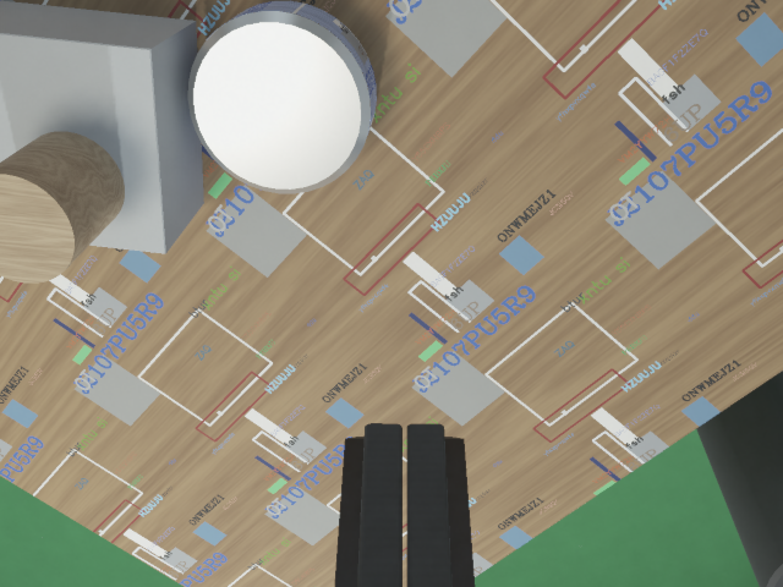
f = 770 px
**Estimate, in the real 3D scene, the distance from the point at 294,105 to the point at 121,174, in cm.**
8

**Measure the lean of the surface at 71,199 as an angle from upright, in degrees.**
0

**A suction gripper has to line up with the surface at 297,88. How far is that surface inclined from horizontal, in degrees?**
0

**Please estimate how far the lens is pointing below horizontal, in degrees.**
60

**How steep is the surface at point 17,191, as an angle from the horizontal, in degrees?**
0

